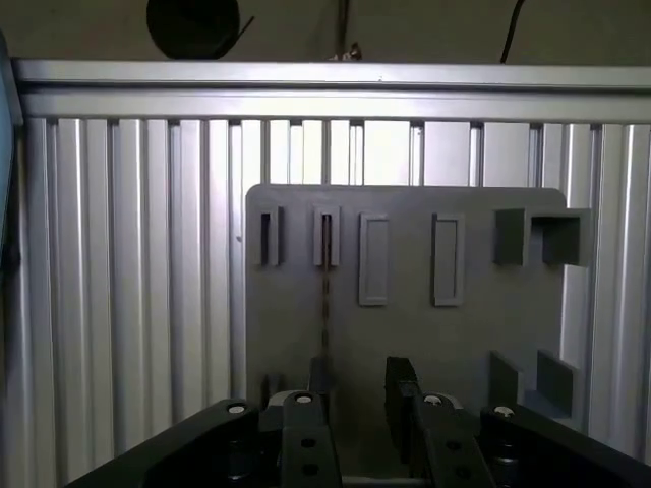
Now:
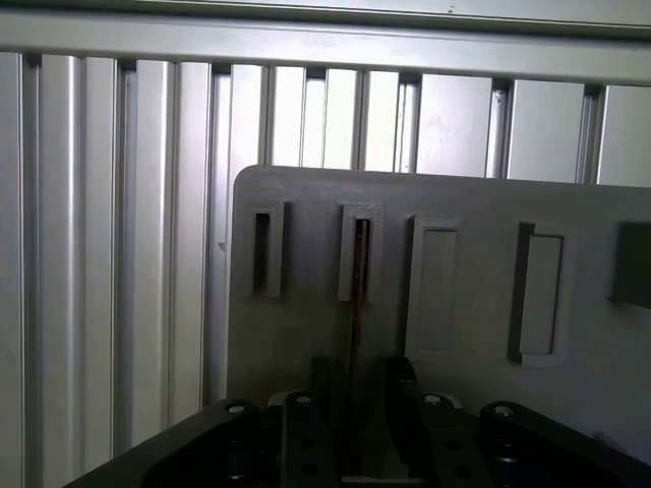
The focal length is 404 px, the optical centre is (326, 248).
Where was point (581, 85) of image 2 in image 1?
[467, 123]
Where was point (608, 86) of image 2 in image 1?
[485, 123]
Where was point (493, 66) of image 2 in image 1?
[410, 113]
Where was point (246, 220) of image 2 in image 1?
[255, 218]
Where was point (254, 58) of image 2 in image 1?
[255, 115]
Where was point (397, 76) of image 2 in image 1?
[348, 123]
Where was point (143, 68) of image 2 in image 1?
[184, 125]
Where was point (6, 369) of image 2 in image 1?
[99, 326]
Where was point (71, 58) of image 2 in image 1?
[138, 121]
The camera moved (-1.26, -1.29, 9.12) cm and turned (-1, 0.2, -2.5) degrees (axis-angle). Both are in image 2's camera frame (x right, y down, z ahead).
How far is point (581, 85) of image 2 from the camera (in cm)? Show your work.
Match in image 1: (467, 123)
Lens distortion: small
Corrected for the turn = (467, 123) rotated by (1, -0.2, 2.5) degrees = (472, 122)
Disparity in x = 472 - 581 = -109 px
Pixels from centre = 472 - 326 = 146 px
Depth = (focal length * move right - pixels from centre * move ahead) / disparity = (404 * (-1.26) - 146 * 9.12) / (-109) = (-509.04 - 1331.52) / (-109) = -1840.56 / (-109) = 16.9 cm
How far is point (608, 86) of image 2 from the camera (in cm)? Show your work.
Match in image 1: (485, 123)
Lens distortion: small
Corrected for the turn = (485, 123) rotated by (1, -0.2, 2.5) degrees = (490, 122)
Disparity in x = 490 - 608 = -118 px
Pixels from centre = 490 - 326 = 164 px
Depth = (focal length * move right - pixels from centre * move ahead) / disparity = (404 * (-1.26) - 164 * 9.12) / (-118) = (-509.04 - 1495.68) / (-118) = -2004.72 / (-118) = 17.0 cm
